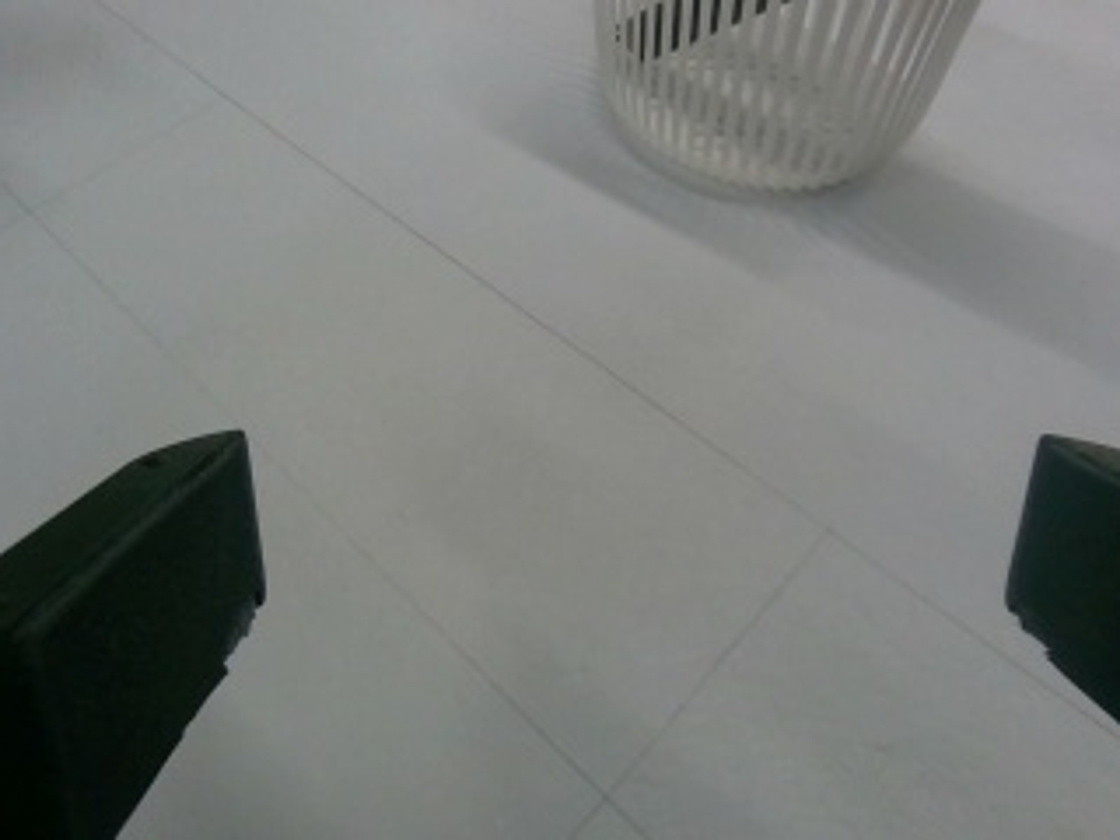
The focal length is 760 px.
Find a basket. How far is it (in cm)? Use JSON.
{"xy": [782, 96], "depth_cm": 23.9}
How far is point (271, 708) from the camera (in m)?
0.20
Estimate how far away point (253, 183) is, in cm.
29.9
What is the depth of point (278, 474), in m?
0.23
